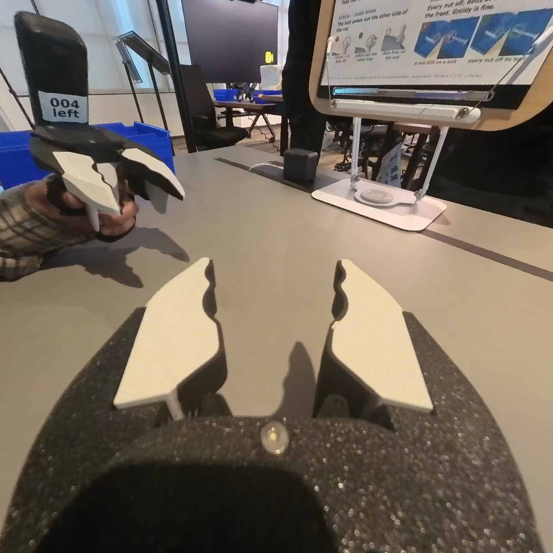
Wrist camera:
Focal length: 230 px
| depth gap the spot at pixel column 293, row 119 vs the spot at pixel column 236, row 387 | 132 cm. |
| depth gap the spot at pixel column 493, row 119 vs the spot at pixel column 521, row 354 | 8 cm. |
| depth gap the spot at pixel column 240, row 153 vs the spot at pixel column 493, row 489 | 72 cm. |
